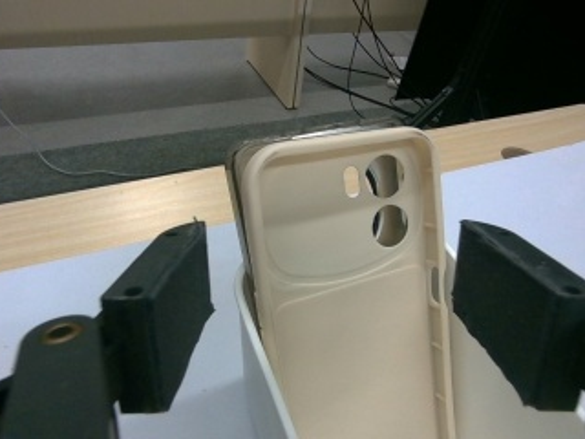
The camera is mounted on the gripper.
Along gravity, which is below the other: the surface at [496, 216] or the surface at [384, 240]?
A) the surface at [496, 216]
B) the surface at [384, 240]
A
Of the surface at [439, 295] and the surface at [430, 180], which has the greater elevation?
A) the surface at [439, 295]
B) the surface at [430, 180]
B
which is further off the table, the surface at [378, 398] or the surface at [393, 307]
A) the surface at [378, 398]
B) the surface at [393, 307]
B
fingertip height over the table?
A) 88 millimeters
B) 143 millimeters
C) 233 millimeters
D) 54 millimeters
B
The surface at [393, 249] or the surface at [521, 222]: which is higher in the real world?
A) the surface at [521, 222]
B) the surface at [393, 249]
B
